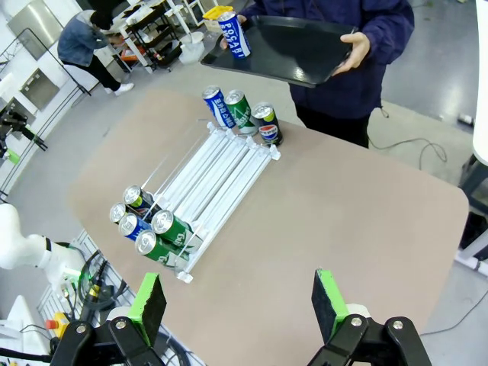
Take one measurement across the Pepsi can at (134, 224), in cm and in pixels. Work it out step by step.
Real size ≈ 5.1 cm
Edge pixels: (126, 237), (140, 217)
Size in the image = sqrt((140 - 126)^2 + (237 - 217)^2) = 24 px
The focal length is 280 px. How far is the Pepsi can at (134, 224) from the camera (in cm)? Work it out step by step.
Distance = focal length * real size / size in the image = 280 * 5.1 / 24 = 59.5 cm
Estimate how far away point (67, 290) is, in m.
0.817
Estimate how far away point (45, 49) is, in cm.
289.2
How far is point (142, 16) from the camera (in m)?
2.381
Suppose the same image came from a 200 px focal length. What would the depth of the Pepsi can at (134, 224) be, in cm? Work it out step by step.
Distance = focal length * real size / size in the image = 200 * 5.1 / 24 = 42.5 cm
